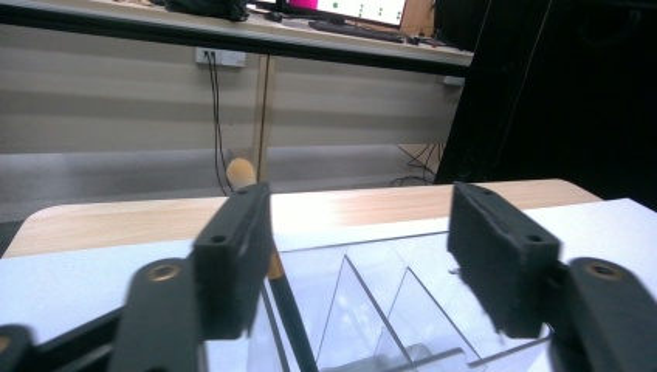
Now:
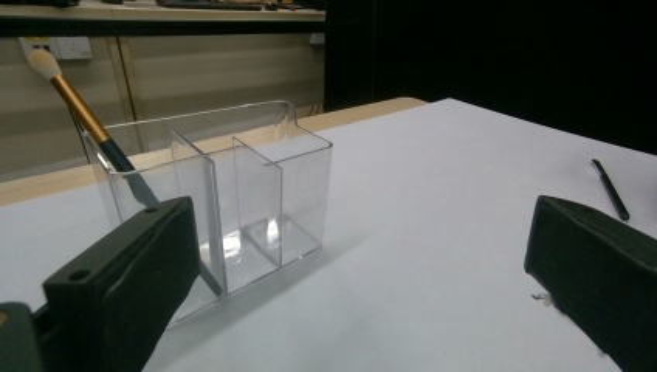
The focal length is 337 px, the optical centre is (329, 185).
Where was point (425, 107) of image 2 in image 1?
[599, 207]
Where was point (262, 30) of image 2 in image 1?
[404, 66]
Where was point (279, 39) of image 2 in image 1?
[414, 74]
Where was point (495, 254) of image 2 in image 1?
out of view
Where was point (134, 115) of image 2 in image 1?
[262, 120]
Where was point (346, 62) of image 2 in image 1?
[481, 111]
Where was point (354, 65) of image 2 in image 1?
[489, 116]
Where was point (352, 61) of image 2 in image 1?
[488, 111]
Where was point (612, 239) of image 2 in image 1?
on the gripper
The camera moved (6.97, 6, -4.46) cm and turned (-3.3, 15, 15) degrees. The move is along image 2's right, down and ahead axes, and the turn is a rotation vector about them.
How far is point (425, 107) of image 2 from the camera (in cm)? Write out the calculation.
Same point in image 1: (599, 207)
Lens distortion: small
Corrected for the turn = (599, 207) rotated by (3.3, -15, -15) degrees = (473, 136)
Parallax in x = 473 − 425 = 48 px
Pixels from centre = 473 − 329 = 144 px
Depth = (focal length × move right − pixels from centre × move ahead) / parallax = (337 × 6.97 − 144 × (-4.46)) / 48 = (2348.89 − (-642.24)) / 48 = 2991.13 / 48 = 62.3 cm
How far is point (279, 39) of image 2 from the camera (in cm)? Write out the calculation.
Same point in image 1: (414, 74)
Lens distortion: small
Corrected for the turn = (414, 74) rotated by (3.3, -15, -15) degrees = (292, 48)
Parallax in x = 292 − 279 = 13 px
Pixels from centre = 292 − 329 = -37 px
Depth = (focal length × move right − pixels from centre × move ahead) / parallax = (337 × 6.97 − (-37) × (-4.46)) / 13 = (2348.89 − 165.02) / 13 = 2183.87 / 13 = 168.0 cm
